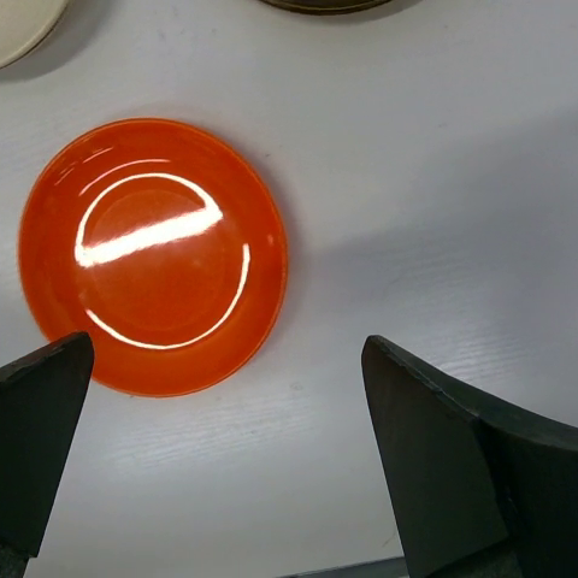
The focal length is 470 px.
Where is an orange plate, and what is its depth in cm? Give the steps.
Position in the image: (153, 240)
Edge pixels: (50, 164), (258, 346)
Size in pixels = √((258 - 50)² + (346 - 164)²) = 276 px
Physical size ≈ 15.0 cm
Depth = focal length × physical size / size in pixels = 470 × 15.0 / 276 = 25.5 cm
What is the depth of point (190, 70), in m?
0.249
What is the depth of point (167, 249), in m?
0.266
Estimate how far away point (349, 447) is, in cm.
27.3
